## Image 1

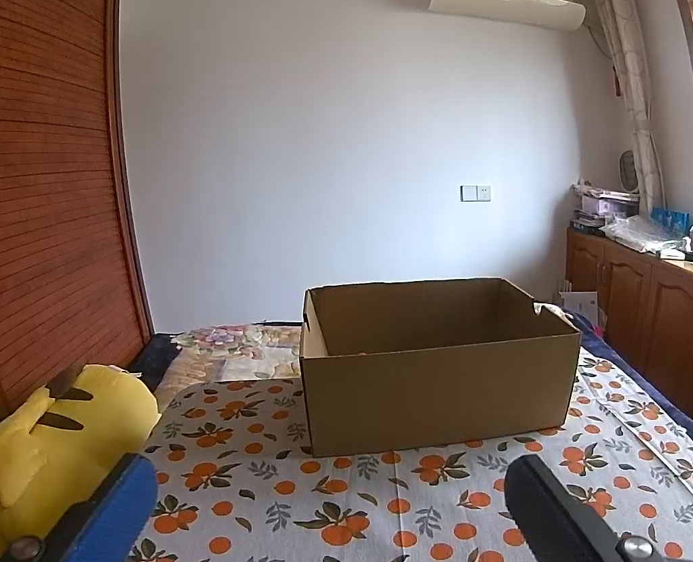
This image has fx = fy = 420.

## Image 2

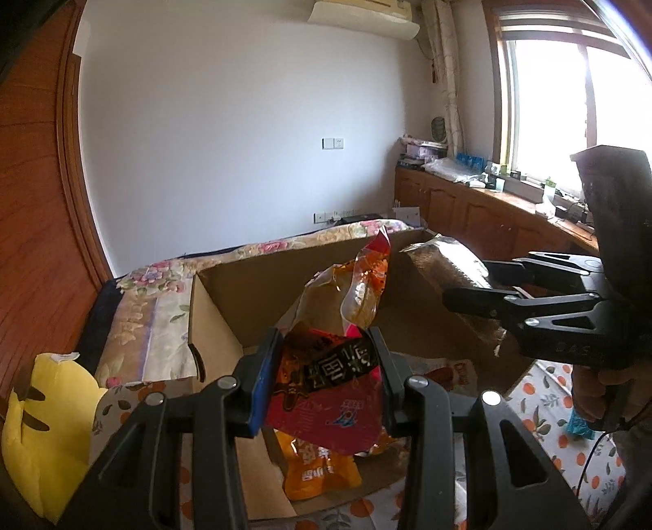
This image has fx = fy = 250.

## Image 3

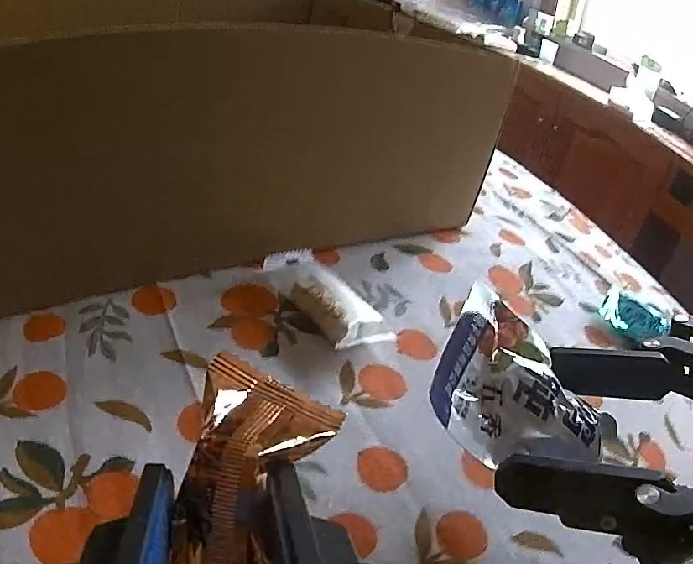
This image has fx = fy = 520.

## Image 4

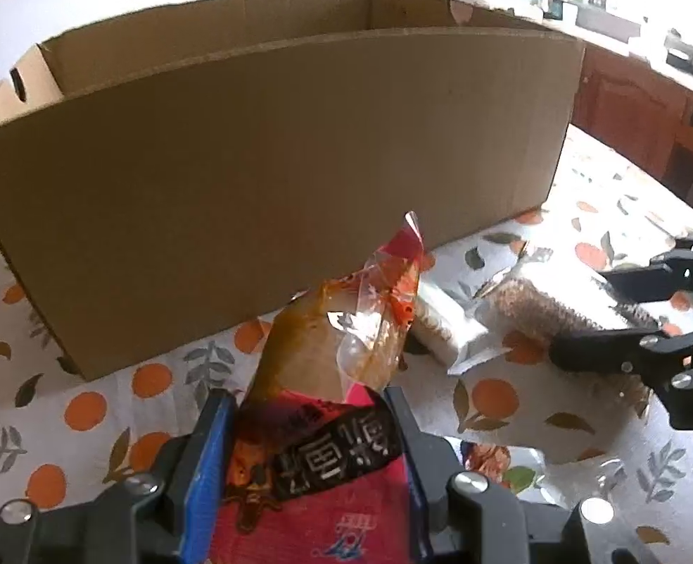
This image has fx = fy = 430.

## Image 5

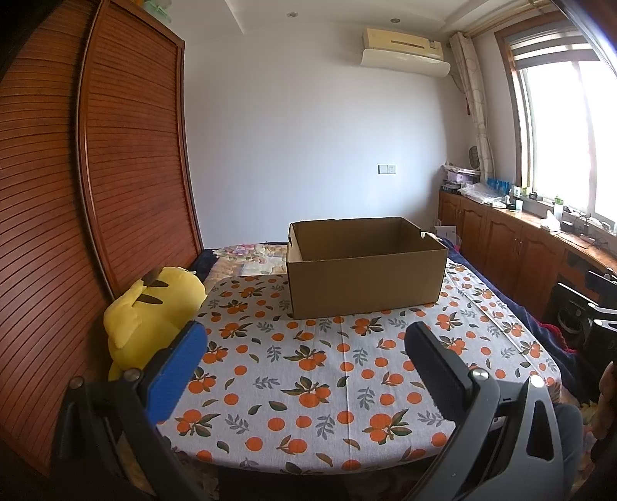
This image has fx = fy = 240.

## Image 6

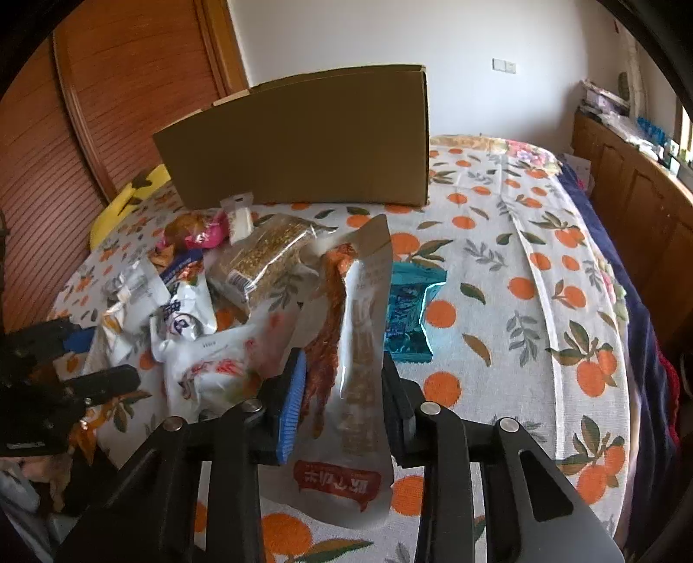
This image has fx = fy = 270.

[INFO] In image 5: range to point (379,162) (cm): 204
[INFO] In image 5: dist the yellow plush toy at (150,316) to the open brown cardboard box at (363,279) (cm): 56
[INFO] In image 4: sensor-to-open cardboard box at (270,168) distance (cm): 15
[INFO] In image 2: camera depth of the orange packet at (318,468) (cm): 16
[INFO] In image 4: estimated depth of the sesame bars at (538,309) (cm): 18
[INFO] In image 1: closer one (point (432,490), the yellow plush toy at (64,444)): point (432,490)
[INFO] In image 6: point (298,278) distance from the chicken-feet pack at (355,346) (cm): 9
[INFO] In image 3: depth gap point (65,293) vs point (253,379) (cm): 8
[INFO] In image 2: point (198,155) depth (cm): 146
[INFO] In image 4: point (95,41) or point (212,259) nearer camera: point (212,259)
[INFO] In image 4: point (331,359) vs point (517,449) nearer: point (331,359)
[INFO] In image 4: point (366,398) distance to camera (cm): 10
